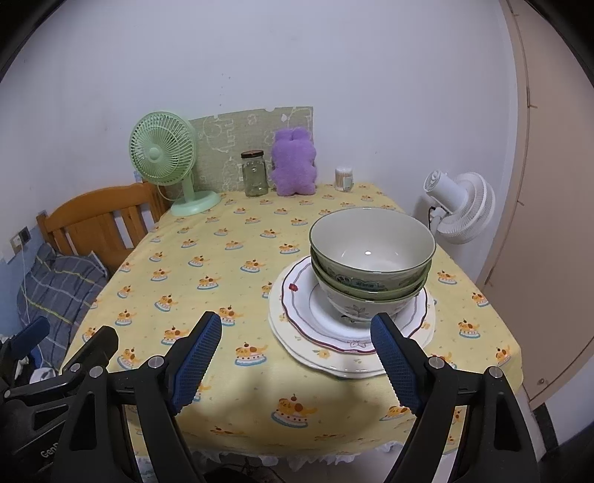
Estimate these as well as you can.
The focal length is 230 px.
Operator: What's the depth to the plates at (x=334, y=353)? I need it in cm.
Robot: 20.4 cm
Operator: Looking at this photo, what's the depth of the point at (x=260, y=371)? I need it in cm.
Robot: 23.1 cm
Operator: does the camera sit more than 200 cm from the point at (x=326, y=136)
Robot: No
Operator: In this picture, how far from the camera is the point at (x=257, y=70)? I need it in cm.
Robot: 54.9 cm
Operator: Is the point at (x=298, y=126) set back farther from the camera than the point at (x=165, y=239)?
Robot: Yes
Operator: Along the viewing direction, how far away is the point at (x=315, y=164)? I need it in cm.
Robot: 74.5 cm
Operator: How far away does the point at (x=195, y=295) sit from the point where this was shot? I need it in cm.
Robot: 34.0 cm
